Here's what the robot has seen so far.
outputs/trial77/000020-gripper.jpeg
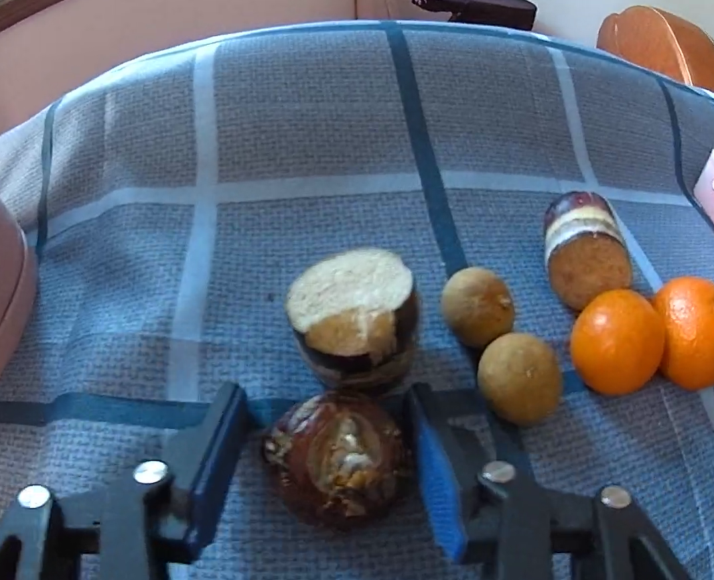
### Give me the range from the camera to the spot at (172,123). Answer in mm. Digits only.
179

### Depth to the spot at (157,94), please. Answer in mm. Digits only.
177

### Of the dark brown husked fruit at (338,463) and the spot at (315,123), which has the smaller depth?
dark brown husked fruit at (338,463)

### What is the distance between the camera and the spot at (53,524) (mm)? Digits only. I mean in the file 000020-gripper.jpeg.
53

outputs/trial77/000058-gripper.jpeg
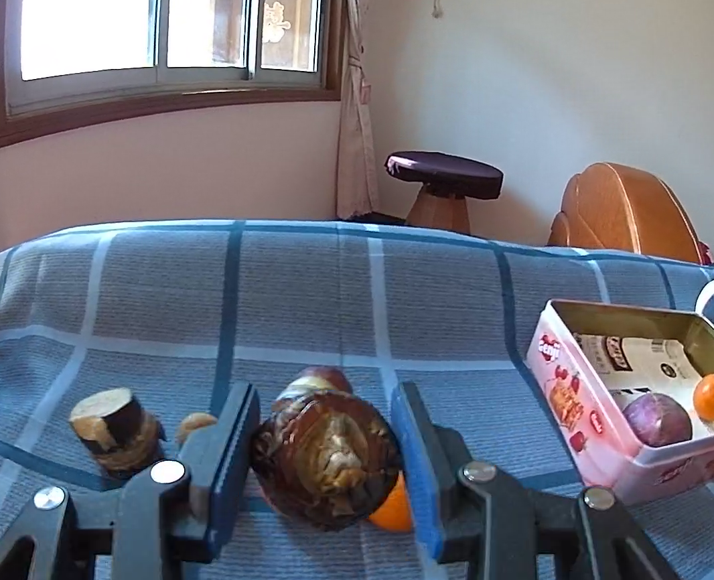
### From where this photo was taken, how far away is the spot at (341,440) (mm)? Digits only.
98

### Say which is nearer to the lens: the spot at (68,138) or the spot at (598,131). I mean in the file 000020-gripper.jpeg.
spot at (68,138)

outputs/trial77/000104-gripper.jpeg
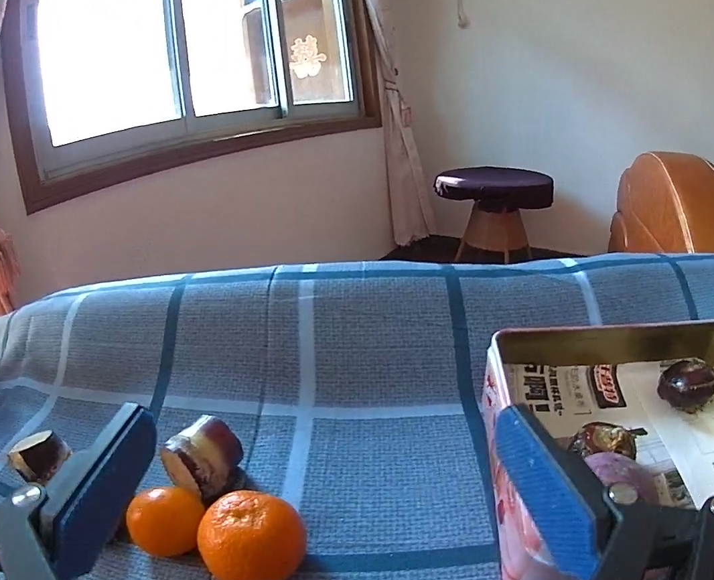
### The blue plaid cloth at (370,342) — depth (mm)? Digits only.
277

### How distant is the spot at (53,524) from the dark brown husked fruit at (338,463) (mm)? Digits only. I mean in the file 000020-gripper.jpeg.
68

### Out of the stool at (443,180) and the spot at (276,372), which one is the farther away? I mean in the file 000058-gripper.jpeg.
stool at (443,180)

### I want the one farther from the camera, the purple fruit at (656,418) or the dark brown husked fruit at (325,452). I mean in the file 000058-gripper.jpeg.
purple fruit

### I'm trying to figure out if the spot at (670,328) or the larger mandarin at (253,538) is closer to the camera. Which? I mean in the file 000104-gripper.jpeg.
larger mandarin at (253,538)

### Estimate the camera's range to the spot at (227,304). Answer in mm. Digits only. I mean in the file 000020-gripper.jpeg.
147

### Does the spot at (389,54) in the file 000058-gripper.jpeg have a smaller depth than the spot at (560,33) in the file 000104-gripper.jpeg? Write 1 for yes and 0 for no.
0

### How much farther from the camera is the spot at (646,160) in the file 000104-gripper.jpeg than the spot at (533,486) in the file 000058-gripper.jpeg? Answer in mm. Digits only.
981

